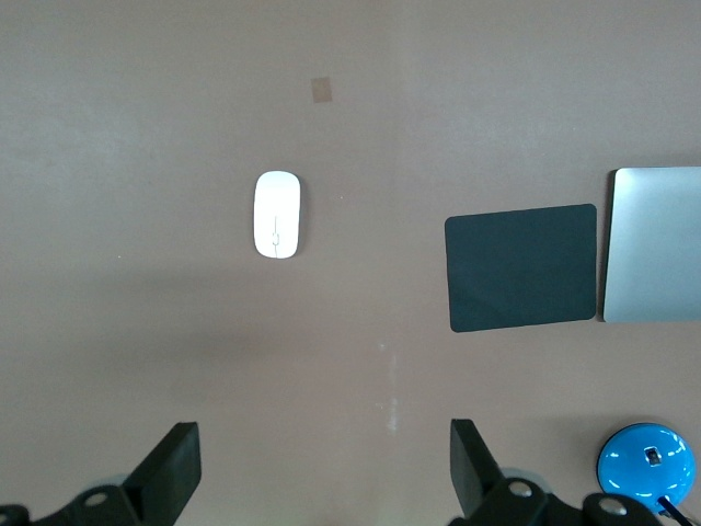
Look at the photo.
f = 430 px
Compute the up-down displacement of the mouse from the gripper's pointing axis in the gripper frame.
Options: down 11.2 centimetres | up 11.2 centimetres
up 11.2 centimetres
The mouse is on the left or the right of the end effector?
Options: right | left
left
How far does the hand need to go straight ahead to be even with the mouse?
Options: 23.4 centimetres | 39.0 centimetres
39.0 centimetres
